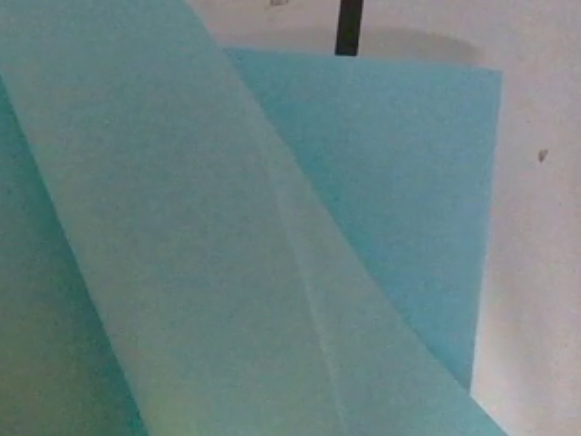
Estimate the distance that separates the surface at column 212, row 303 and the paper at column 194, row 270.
5 mm

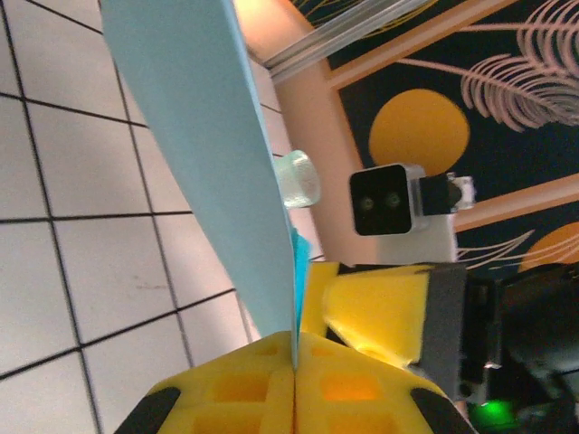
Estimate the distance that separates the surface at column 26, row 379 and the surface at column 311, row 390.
253 mm

